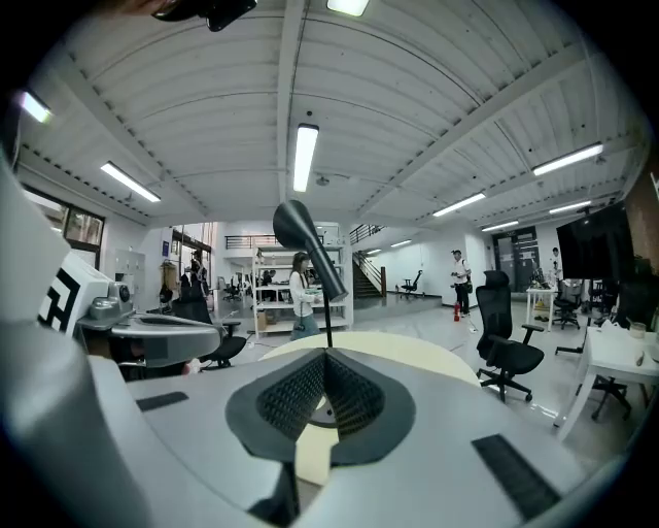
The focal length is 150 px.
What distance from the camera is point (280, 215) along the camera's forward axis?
415 millimetres

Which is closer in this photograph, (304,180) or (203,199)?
(304,180)

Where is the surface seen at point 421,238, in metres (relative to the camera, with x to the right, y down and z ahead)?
(3.502, -1.181, 5.222)

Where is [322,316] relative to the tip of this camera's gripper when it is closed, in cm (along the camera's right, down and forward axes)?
(-9.5, 107.7, 370.6)

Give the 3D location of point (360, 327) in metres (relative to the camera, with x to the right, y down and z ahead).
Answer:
(0.807, 1.347, 3.560)

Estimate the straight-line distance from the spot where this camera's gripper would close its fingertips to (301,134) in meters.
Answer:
1.775

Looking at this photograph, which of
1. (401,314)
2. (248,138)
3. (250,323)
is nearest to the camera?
(248,138)

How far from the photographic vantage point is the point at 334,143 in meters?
1.755

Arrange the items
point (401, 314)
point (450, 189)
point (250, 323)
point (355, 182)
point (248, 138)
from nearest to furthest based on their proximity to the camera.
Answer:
point (248, 138) → point (355, 182) → point (450, 189) → point (250, 323) → point (401, 314)

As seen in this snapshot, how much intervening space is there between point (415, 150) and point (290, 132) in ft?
5.667

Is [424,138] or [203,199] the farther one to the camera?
[203,199]

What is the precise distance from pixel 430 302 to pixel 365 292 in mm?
2336

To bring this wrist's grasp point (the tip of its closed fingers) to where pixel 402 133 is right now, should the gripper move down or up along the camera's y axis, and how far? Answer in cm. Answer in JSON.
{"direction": "up", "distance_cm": 178.7}

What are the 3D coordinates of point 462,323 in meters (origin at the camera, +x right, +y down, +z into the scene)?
(3.162, 1.223, 2.872)

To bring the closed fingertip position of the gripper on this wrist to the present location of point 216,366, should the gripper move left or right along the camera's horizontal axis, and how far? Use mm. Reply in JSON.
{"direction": "left", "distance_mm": 1364}

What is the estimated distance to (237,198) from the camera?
2.923 m

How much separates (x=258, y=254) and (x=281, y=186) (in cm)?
153.6

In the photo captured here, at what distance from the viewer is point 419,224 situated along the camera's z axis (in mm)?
4369

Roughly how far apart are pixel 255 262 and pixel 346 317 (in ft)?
7.834

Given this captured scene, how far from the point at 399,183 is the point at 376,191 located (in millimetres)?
662

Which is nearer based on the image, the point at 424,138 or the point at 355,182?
the point at 424,138

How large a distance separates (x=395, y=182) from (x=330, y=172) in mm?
1181

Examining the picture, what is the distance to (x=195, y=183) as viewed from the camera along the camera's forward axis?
2.116m

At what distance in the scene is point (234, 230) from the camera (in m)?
5.880

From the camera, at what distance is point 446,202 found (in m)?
3.206

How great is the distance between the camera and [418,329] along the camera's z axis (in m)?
3.066

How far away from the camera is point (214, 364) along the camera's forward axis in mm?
1578
